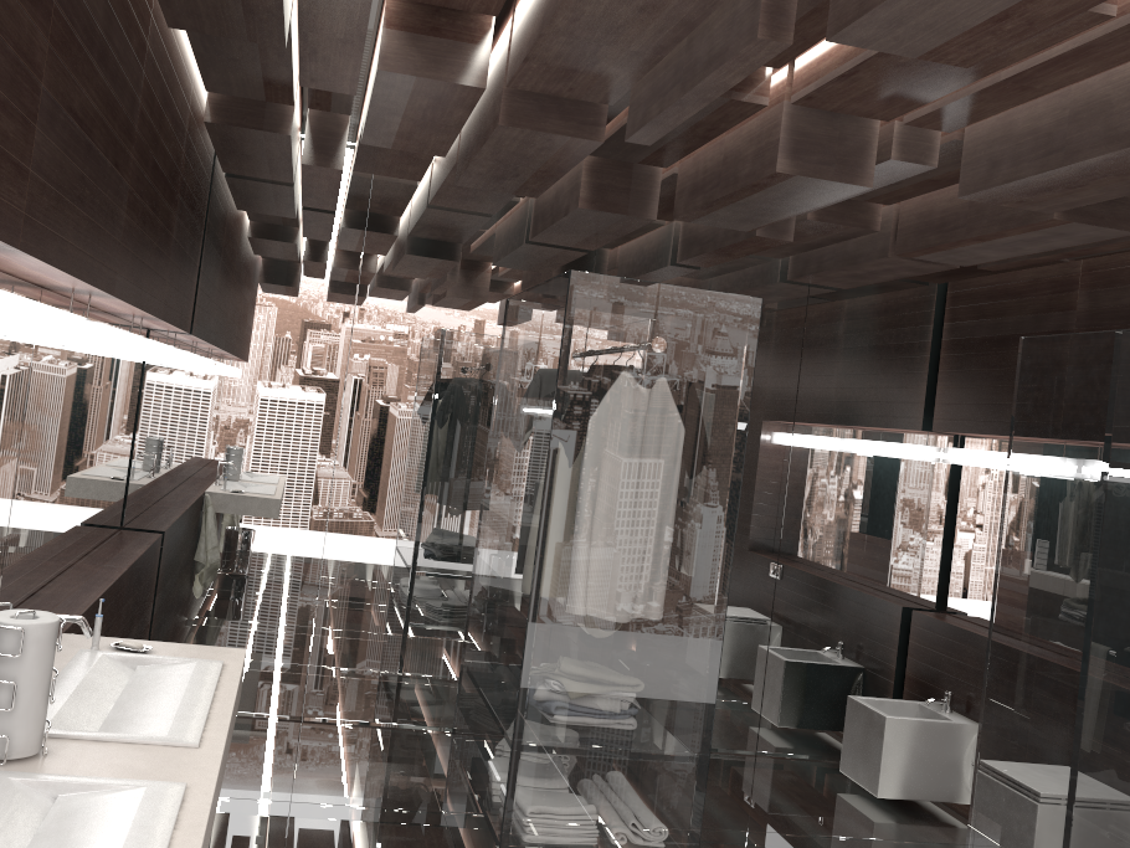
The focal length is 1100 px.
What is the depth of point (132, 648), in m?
2.865
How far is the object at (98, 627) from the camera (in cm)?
283.0
